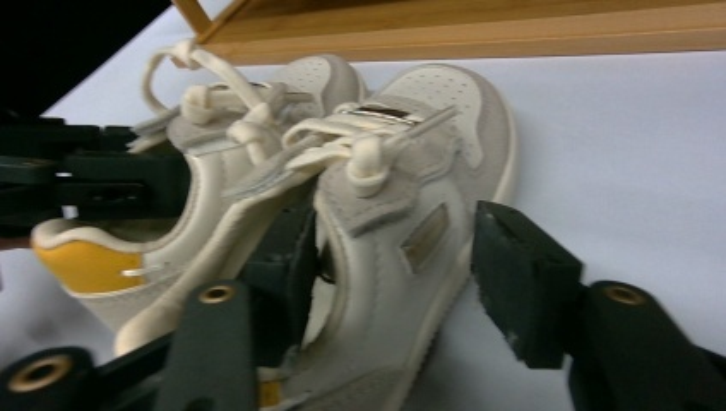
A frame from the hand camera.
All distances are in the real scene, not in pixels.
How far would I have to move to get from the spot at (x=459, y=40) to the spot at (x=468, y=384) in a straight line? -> Somewhere around 17.8 cm.
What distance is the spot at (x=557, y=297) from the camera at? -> The spot at (x=557, y=297) sits about 6.5 cm away.
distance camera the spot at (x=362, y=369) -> It's 9.1 cm away.
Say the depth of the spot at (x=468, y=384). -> 11.3 cm.
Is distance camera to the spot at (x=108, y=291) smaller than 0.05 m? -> No
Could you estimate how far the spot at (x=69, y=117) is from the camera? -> About 36.8 cm from the camera.
